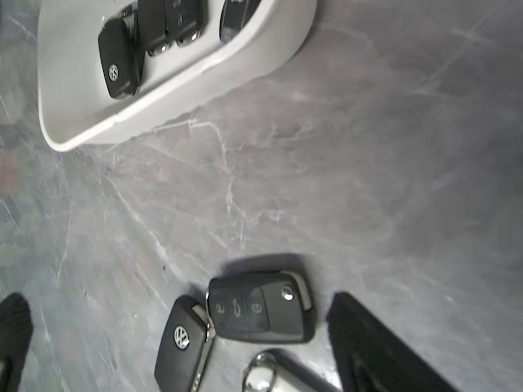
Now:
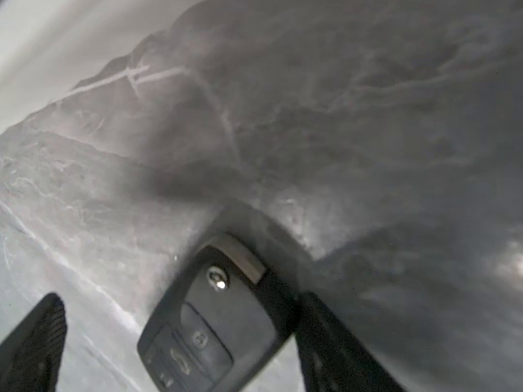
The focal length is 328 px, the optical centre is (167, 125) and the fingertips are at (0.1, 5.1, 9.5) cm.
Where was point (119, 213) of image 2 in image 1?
[170, 189]
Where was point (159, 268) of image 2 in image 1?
[183, 220]
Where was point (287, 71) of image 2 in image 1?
[247, 129]
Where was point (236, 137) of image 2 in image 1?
[226, 155]
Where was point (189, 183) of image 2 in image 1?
[204, 175]
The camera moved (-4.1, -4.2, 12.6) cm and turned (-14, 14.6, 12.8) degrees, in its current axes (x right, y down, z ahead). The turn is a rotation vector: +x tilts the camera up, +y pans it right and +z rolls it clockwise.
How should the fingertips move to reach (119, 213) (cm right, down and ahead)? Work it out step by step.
Match in image 1: (170, 189)
Lens distortion: small
With the camera's turn undone = (170, 189) rotated by (14, -14.6, -12.8) degrees = (91, 116)
Disparity in y = 116 − 213 = -97 px
Pixels from centre = 116 − 125 = -9 px
Depth = (focal length × move down − pixels from centre × move ahead) / disparity = (328 × (-4.2) − (-9) × 12.6) / (-97) = (-1377.6 − (-113.4)) / (-97) = -1264.2 / (-97) = 13.0 cm
Right of the camera ≈ -2.0 cm
Down from the camera ≈ 3.3 cm
From the fingertips = (right, down, depth) − fingertips = (-2.0, 3.3, 13.0) − (0.1, 5.1, 9.5) = (-2.1, -1.8, 3.5) cm
Between the fingers? no
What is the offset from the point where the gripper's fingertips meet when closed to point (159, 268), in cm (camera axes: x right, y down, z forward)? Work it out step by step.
Match in image 1: (183, 220)
Lens distortion: small
With the camera's turn undone = (183, 220) rotated by (14, -14.6, -12.8) degrees = (111, 142)
Disparity in y = 142 − 268 = -126 px
Pixels from centre = 142 − 125 = 17 px
Depth = (focal length × move down − pixels from centre × move ahead) / disparity = (328 × (-4.2) − 17 × 12.6) / (-126) = (-1377.6 − 214.2) / (-126) = -1591.8 / (-126) = 12.6 cm
Right of the camera ≈ -0.3 cm
Down from the camera ≈ 5.2 cm
From the fingertips = (right, down, depth) − fingertips = (-0.3, 5.2, 12.6) − (0.1, 5.1, 9.5) = (-0.4, 0.1, 3.1) cm
Between the fingers? no
